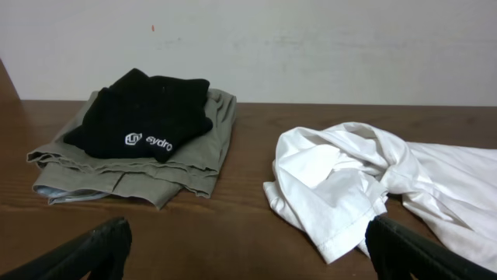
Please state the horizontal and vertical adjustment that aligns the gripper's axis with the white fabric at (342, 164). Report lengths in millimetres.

You'd move 129 millimetres to the right and 112 millimetres down.

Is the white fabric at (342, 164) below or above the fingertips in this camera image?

The white fabric at (342, 164) appears above the fingertips in the camera image.

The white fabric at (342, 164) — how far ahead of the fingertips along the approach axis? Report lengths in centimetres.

Roughly 23.0 centimetres ahead of the tips.

